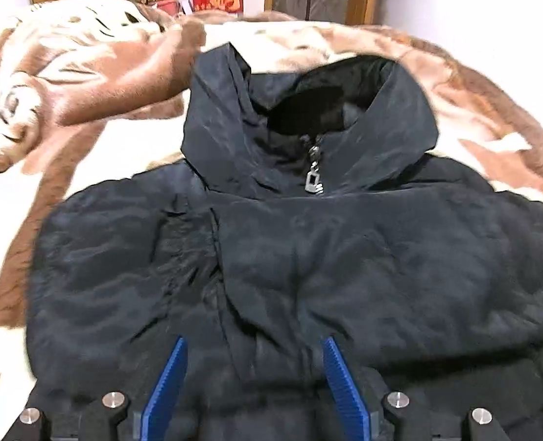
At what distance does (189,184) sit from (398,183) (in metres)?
0.19

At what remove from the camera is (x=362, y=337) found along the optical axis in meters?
0.15

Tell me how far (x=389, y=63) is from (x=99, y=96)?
1.427 ft

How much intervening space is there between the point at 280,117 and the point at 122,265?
0.19 m

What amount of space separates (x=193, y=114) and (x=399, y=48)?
23.91 inches

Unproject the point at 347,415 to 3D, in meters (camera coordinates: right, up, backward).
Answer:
(0.024, -0.058, -0.076)

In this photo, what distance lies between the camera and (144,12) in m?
0.64

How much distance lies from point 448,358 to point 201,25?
709 mm

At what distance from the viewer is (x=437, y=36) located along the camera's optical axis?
1506mm

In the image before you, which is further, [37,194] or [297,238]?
[37,194]

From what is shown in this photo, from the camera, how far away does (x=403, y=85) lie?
0.30 meters

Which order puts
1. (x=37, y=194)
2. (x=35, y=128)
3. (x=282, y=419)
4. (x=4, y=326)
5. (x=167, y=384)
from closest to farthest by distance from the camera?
(x=167, y=384), (x=282, y=419), (x=4, y=326), (x=37, y=194), (x=35, y=128)

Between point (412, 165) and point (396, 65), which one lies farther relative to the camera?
point (396, 65)

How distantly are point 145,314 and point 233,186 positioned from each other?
0.447 ft

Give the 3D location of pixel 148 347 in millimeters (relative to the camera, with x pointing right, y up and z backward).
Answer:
(-69, -70, -147)

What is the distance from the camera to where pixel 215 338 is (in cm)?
15.2

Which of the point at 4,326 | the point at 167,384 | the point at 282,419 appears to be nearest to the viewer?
the point at 167,384

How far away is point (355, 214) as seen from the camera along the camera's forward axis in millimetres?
212

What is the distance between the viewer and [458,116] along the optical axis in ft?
1.55

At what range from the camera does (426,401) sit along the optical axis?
0.14m

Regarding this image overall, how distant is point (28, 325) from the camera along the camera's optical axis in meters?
0.15

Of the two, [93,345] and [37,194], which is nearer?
[93,345]

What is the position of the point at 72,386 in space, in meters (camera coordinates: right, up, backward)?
(-0.122, -0.098, -0.134)
